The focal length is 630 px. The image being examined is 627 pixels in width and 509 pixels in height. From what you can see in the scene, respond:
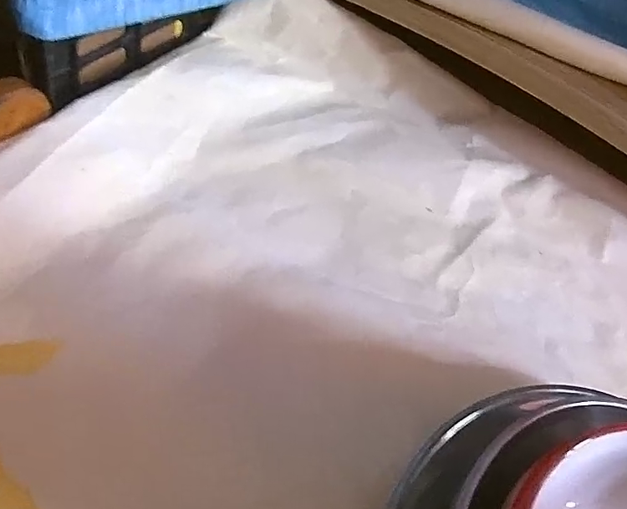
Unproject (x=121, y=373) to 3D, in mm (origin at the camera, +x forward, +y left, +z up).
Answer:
(225, 72, -42)

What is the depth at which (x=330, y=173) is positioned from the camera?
0.323 meters

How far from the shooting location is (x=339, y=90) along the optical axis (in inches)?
14.58

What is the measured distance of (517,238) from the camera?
319mm

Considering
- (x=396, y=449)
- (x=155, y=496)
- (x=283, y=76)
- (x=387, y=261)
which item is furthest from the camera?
(x=283, y=76)

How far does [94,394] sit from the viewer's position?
0.714ft

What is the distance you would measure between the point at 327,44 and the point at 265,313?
18.8 centimetres

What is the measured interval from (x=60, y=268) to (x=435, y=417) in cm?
16.5

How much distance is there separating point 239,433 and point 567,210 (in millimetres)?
226

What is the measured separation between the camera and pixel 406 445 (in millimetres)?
228

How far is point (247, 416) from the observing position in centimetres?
22.5

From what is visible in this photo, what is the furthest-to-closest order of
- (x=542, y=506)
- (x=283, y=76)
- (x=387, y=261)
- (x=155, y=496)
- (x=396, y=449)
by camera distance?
(x=283, y=76), (x=387, y=261), (x=396, y=449), (x=155, y=496), (x=542, y=506)

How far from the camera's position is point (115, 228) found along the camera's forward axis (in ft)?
0.881

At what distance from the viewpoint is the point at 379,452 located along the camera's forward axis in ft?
0.736

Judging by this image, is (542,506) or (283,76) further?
(283,76)

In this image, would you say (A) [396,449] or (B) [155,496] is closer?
(B) [155,496]

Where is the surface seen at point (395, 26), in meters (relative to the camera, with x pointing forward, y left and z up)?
(0.357, -0.045, 0.139)

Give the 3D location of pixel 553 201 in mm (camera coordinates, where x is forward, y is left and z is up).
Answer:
(338, -134, 35)

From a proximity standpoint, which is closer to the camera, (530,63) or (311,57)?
(530,63)

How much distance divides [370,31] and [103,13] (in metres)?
0.156

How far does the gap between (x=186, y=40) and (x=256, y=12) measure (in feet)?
0.166

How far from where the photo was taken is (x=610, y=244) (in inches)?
12.85

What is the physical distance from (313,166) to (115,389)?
0.514 feet
